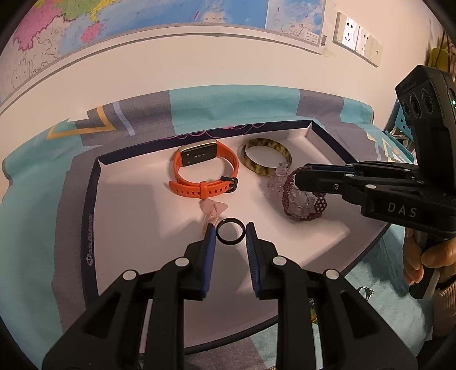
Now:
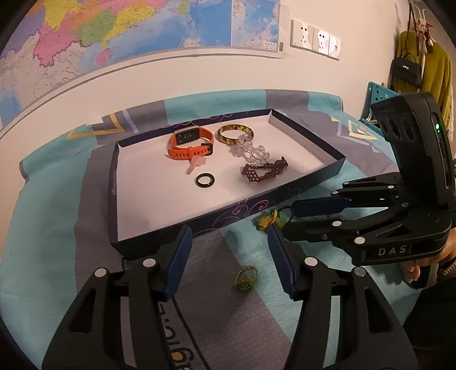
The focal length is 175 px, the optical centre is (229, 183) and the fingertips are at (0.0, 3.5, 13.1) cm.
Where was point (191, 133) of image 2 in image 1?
[205, 151]
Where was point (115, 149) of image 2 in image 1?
[95, 168]
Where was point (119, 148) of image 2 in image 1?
[101, 166]
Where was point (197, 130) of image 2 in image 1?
[213, 147]
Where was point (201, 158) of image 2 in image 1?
[219, 200]
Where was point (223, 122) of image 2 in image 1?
[250, 134]
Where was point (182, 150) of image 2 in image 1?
[191, 186]
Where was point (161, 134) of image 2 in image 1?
[161, 148]
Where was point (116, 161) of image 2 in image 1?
[95, 189]
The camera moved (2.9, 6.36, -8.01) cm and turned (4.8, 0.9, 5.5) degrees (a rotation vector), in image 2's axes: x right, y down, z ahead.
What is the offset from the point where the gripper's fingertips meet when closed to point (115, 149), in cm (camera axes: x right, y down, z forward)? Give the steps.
In image 1: (95, 168)
Lens distortion: too large to triangulate
Estimated depth ≈ 21.5 cm
Right of the camera ≈ -16.7 cm
Down from the camera ≈ -5.0 cm
Offset = (right, down, depth) - fingertips = (-16.7, -5.0, 21.5) - (0.0, 3.5, 13.1) = (-16.7, -8.5, 8.4) cm
Between the fingers? no
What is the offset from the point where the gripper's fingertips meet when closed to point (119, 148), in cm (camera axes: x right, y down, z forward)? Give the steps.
In image 1: (101, 166)
Lens distortion: too large to triangulate
Estimated depth ≈ 23.2 cm
Right of the camera ≈ -17.2 cm
Down from the camera ≈ -5.6 cm
Offset = (right, down, depth) - fingertips = (-17.2, -5.6, 23.2) - (0.0, 3.5, 13.1) = (-17.2, -9.1, 10.1) cm
Between the fingers? no
